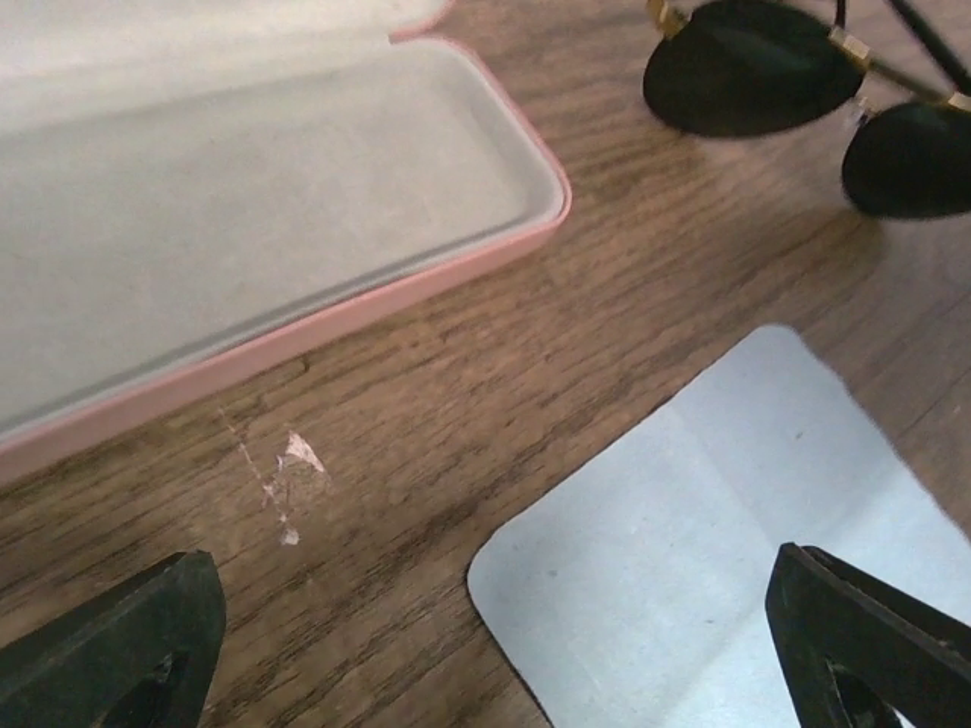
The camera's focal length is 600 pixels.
Would you say the case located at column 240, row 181 is less than 20 cm from the gripper's fingertips? Write 1 for yes and 0 for no.
1
